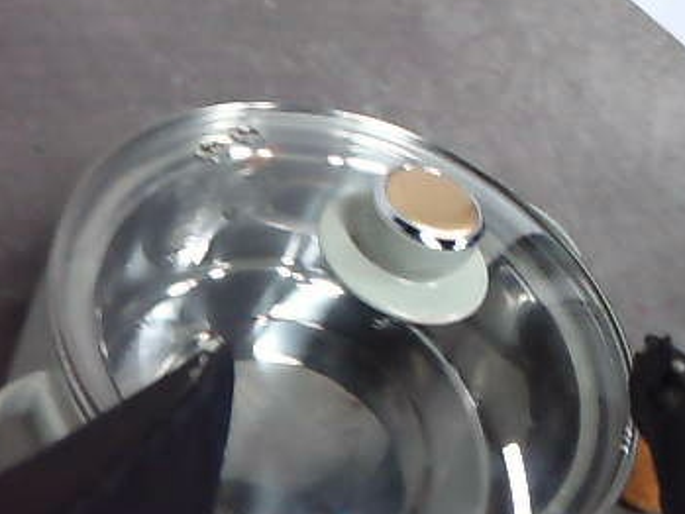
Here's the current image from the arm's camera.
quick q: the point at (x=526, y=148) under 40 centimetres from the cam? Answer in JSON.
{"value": false}
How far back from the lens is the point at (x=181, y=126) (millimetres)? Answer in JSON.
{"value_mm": 398}
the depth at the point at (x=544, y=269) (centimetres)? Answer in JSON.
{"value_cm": 43.2}
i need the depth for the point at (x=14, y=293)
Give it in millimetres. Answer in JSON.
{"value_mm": 486}
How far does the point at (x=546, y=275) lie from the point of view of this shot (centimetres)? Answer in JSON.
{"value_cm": 43.1}
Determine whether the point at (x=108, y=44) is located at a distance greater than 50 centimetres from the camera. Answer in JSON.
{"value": true}
